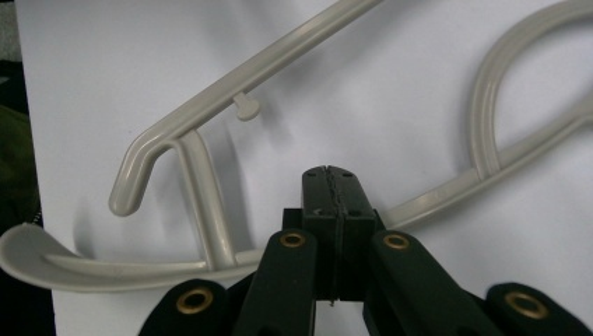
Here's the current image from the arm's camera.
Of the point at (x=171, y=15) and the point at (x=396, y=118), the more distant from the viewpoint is the point at (x=171, y=15).
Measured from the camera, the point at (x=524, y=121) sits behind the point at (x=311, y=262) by 7 centimeters.
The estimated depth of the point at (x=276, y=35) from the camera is 16 centimeters.
